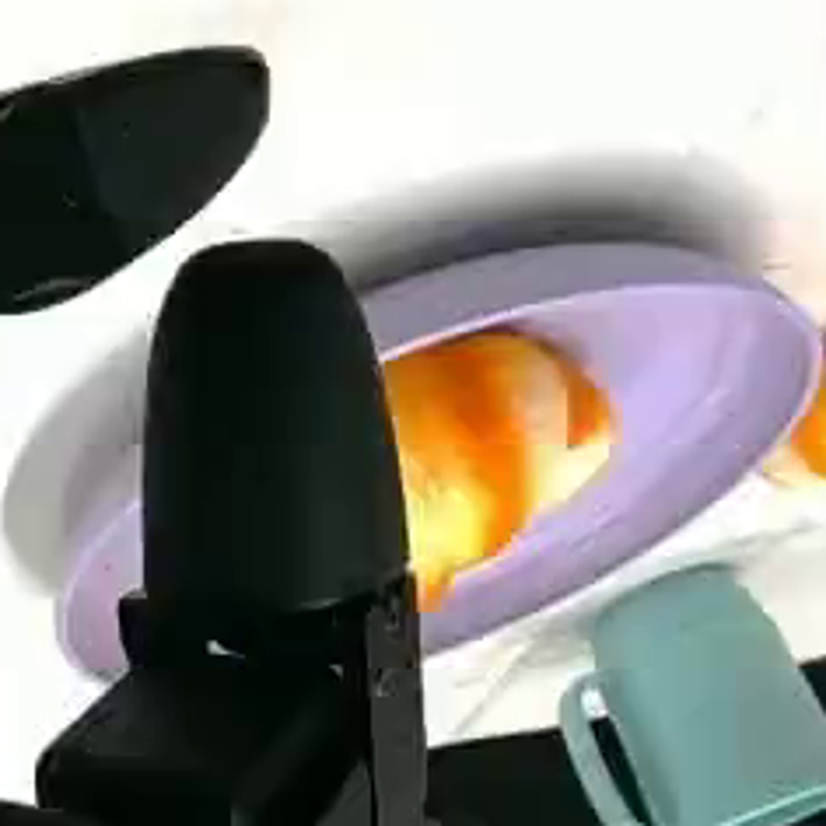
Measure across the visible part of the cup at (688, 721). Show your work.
Physical size ≈ 9.3 cm
Opposite edges: (578, 776), (797, 667)
Apparent size = √((797 - 578)² + (776 - 667)²) = 245 px
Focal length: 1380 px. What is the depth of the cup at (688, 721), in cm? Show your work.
Depth = focal length × physical size / apparent size = 1380 × 9.3 / 245 = 52.4 cm
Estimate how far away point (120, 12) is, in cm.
20.0
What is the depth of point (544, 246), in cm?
29.3
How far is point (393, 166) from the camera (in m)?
0.253
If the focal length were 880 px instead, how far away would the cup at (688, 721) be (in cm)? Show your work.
Depth = focal length × physical size / apparent size = 880 × 9.3 / 245 = 33.4 cm
